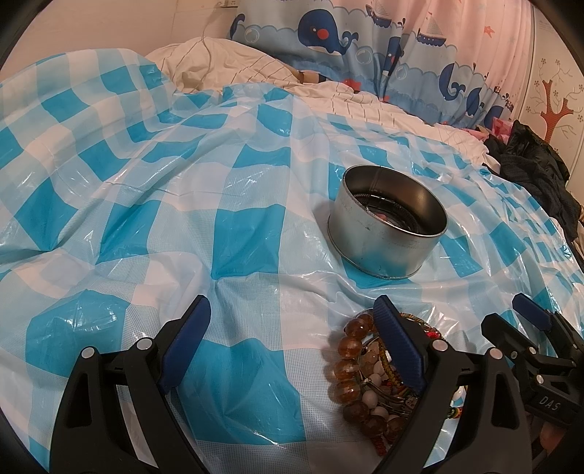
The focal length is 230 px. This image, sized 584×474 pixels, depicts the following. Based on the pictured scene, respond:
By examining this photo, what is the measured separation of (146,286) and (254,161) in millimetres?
155

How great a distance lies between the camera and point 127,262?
0.419 ft

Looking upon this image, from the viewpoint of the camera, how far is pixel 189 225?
0.159 meters

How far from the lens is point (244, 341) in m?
0.104

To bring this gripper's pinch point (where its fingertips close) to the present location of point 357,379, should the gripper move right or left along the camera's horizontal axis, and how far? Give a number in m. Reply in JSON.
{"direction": "right", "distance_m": 0.032}

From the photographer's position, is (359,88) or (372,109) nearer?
(372,109)

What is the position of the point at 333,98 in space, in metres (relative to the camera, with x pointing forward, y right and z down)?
(0.709, 0.161, -0.516)

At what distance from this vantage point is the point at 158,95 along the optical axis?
1.011 feet

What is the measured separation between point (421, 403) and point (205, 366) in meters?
0.089

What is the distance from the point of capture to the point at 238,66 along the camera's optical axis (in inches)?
25.58

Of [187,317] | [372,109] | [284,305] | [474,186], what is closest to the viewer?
[187,317]

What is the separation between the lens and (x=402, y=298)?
5.60 inches

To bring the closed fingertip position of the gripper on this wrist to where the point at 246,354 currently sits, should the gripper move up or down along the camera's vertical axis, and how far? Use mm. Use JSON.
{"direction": "down", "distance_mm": 21}

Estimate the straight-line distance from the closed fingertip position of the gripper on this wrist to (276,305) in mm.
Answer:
9

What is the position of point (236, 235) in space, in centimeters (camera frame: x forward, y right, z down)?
(15.8, -3.8, -0.2)

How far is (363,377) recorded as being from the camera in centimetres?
8.8

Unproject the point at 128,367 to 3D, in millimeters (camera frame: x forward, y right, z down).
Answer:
(52, -54, 43)

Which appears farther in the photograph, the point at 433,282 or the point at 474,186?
the point at 474,186

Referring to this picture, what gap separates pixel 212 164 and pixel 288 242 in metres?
0.112

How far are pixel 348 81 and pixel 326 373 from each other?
1.104m

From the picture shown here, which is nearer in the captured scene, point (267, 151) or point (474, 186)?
point (267, 151)

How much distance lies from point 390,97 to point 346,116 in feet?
1.580

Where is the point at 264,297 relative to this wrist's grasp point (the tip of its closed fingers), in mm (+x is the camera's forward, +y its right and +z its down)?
(1, -15, 1)

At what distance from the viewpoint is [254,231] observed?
157 millimetres

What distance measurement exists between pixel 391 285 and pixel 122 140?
0.352m

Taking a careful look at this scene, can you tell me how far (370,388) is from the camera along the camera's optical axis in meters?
0.085

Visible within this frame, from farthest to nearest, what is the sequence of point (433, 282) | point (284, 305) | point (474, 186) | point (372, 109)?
point (372, 109) > point (474, 186) > point (433, 282) > point (284, 305)
